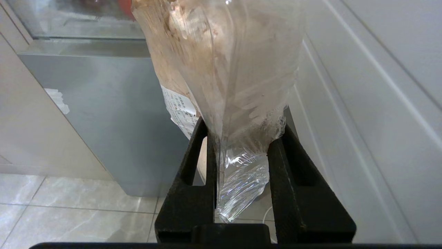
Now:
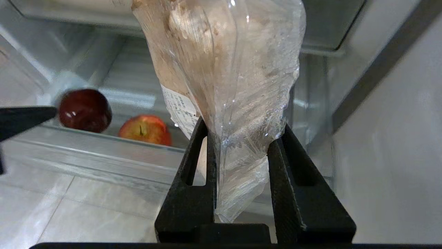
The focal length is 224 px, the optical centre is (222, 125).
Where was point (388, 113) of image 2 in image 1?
out of view
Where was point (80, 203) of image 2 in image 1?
[50, 208]
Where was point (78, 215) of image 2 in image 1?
[47, 220]
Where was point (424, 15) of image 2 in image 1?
out of view
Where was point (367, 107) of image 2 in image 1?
out of view
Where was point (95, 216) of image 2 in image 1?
[67, 219]
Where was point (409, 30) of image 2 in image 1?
out of view
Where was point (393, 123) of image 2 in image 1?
out of view
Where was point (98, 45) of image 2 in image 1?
out of view
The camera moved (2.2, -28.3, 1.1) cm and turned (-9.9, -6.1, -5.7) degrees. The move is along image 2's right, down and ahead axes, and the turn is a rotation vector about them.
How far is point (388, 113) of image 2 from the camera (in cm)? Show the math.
In image 1: out of view, so can't triangulate
Estimated depth ~ 15.3 cm
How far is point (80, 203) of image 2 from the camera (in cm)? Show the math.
In image 1: (50, 208)
Lens distortion: small
With the camera's turn undone = (50, 208) rotated by (9.9, 6.1, 5.7) degrees = (86, 148)
Shift in y = 148 - 203 = -55 px
Pixels from centre = 148 - 125 = 23 px
Depth = (focal length * move down - pixels from centre * move ahead) / shift = (224 * (-28.3) - 23 * 1.1) / (-55) = (-6339.2 - 25.3) / (-55) = -6364.5 / (-55) = 115.7 cm
